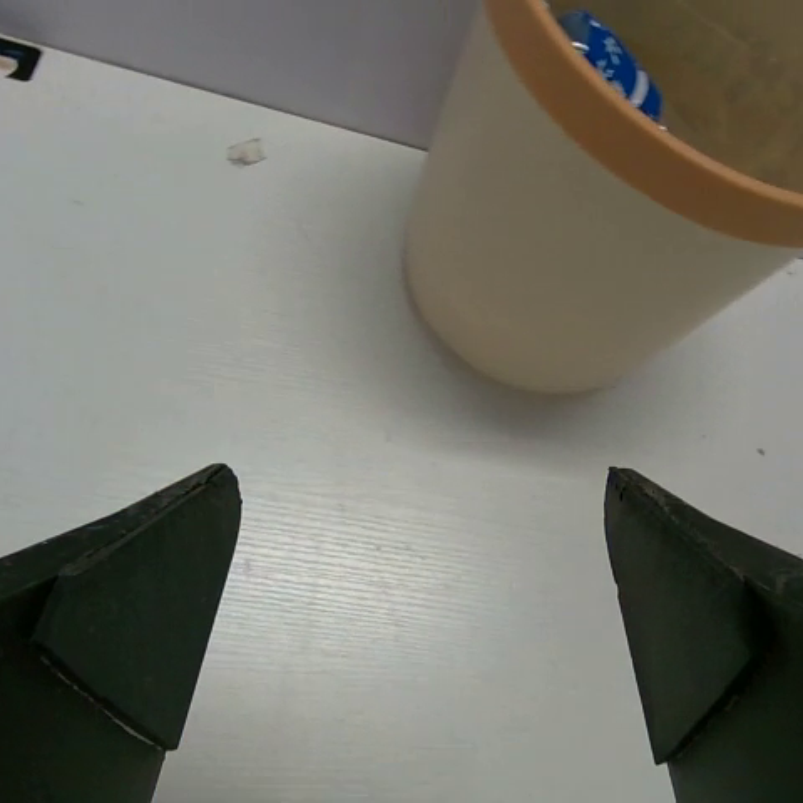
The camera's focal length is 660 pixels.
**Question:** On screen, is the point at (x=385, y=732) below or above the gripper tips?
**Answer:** below

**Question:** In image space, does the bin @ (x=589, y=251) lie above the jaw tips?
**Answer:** yes

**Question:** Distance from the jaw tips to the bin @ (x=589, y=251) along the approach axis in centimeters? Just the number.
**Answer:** 17.8

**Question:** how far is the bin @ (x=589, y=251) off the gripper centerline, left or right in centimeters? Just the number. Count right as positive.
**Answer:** +7.5

